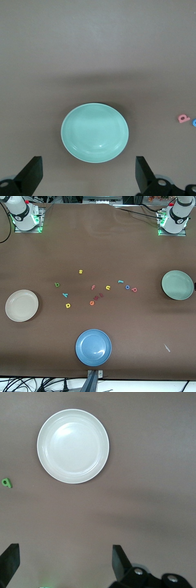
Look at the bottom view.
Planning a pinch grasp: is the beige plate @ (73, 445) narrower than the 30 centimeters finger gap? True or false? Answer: true
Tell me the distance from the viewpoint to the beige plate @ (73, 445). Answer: ~450 millimeters
